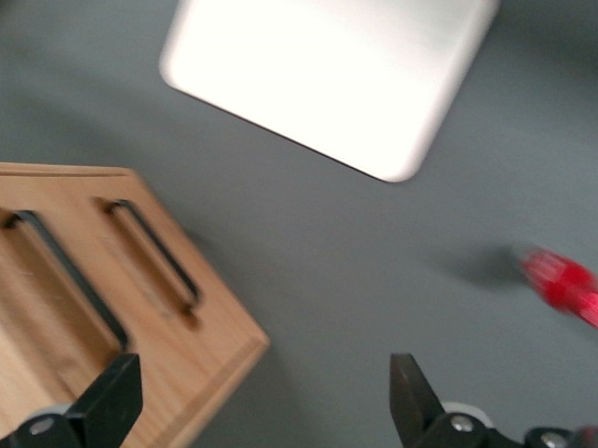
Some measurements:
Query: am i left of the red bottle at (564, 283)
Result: yes
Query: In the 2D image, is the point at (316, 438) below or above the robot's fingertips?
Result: below
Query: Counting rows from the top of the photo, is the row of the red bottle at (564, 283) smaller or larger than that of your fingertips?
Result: smaller
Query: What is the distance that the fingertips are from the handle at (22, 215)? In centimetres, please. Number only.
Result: 33.3
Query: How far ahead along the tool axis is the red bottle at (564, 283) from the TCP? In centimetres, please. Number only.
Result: 25.9
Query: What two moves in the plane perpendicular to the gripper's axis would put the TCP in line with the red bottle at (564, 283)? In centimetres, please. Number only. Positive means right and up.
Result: 28.3, -4.7
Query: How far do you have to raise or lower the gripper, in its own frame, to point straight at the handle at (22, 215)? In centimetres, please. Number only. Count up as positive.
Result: 2.3
